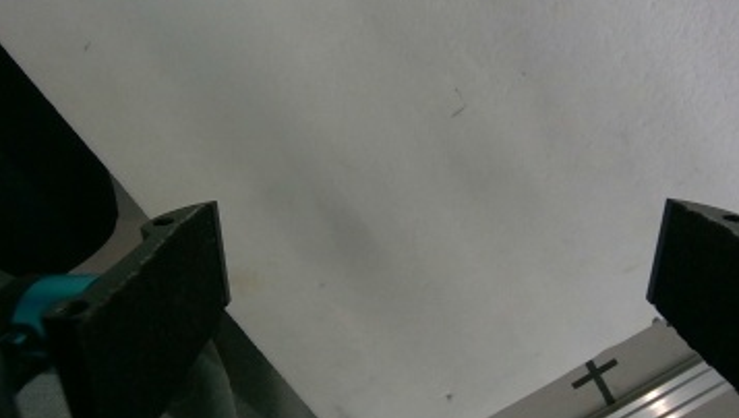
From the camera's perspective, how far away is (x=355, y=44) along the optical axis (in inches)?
5.27

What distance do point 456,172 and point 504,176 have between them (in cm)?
1.6

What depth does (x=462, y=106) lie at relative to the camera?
14.0cm

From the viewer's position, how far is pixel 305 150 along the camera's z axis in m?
0.141

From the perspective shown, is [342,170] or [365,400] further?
[365,400]

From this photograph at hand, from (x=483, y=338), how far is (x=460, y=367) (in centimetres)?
1.4

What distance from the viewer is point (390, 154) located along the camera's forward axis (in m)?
0.143

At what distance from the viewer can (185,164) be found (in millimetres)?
141

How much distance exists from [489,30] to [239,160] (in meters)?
0.087

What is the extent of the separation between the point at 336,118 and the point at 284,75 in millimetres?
20

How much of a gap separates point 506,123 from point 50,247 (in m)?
0.287

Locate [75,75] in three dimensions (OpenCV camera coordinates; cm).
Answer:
(-8.6, -3.9, 13.3)

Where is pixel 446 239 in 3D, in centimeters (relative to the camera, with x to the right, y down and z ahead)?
(2.6, 1.0, 15.0)

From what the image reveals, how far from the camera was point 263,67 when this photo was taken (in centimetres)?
13.5

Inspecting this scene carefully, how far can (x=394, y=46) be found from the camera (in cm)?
13.4

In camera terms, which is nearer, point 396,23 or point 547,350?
point 396,23

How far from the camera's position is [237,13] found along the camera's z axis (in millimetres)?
131

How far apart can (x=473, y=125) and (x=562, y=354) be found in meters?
0.092

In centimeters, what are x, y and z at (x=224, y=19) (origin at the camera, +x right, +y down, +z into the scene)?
(-4.2, -5.5, 13.1)

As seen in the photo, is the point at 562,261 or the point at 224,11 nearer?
the point at 224,11

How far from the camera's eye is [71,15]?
0.424 feet
